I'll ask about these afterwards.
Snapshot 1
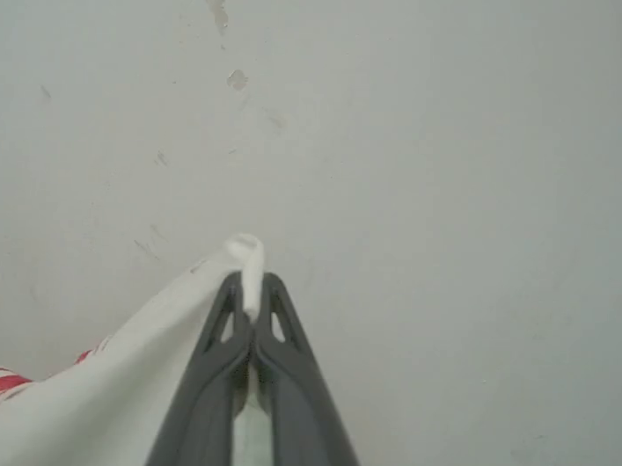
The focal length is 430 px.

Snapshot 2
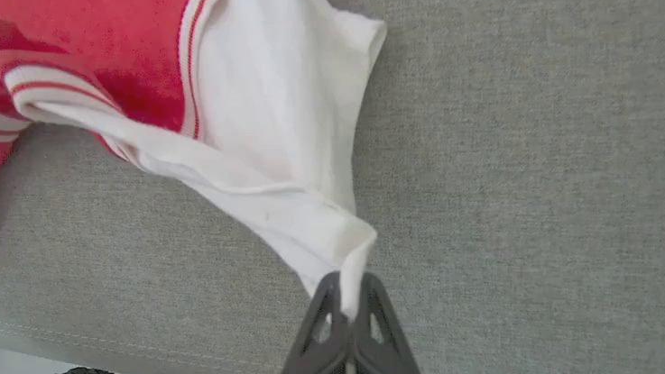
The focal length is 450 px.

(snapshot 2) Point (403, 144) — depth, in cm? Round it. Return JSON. {"estimate_cm": 16}
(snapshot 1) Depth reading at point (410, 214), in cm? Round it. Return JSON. {"estimate_cm": 40}
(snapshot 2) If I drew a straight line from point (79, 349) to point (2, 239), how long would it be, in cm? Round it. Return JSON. {"estimate_cm": 7}
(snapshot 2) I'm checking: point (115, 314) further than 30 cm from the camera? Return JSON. {"estimate": false}
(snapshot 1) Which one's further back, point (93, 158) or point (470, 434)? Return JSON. {"estimate": "point (470, 434)"}
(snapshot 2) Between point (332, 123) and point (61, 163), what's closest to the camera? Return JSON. {"estimate": "point (332, 123)"}
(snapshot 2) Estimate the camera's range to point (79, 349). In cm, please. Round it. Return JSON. {"estimate_cm": 23}
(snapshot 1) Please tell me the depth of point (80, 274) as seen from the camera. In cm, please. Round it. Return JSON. {"estimate_cm": 42}
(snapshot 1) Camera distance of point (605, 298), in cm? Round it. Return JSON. {"estimate_cm": 42}
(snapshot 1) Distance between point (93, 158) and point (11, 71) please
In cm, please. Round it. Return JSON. {"estimate_cm": 11}
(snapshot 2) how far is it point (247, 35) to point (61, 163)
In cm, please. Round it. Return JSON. {"estimate_cm": 13}
